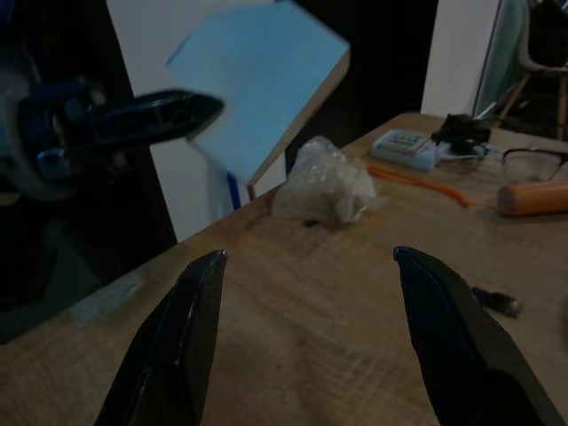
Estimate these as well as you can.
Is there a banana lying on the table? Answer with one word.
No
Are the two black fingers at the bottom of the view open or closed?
Open
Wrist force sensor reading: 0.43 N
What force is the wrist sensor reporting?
0.43 N
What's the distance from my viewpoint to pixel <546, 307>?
About 27.3 cm.
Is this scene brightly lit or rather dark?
Rather dark
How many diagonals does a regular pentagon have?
A regular pentagon has five diagonals.
